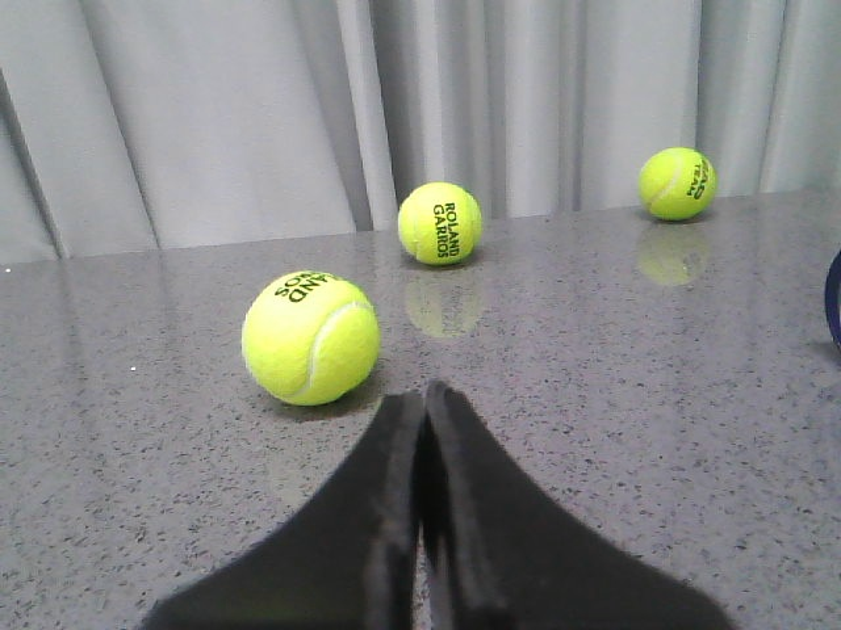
- Does the width of the tennis ball near (310,331) exceed 17cm?
A. No
B. Yes
- A
